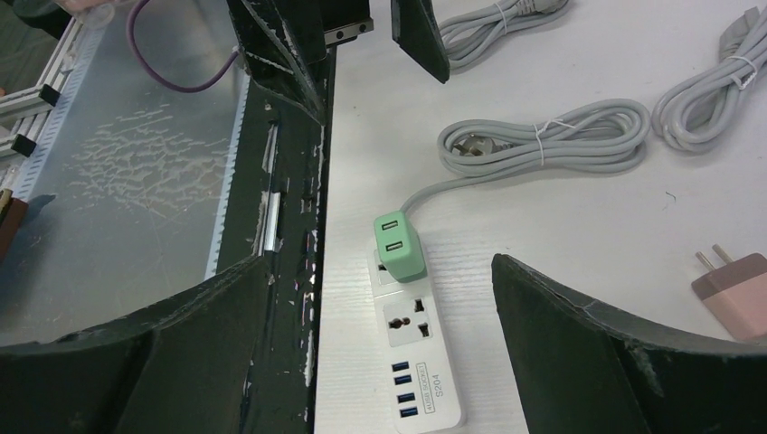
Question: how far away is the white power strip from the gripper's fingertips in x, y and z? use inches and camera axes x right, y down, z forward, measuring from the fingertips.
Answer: (1.3, 4.6, 4.7)

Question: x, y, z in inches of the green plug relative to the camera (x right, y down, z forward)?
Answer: (0.5, 1.0, 10.9)

